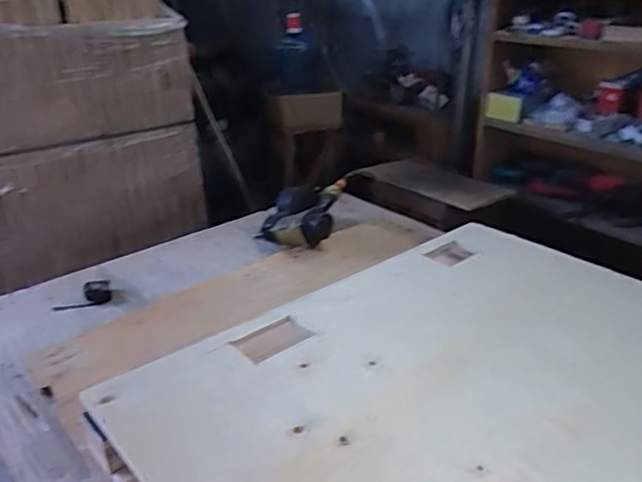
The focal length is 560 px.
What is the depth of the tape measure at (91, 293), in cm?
139.4
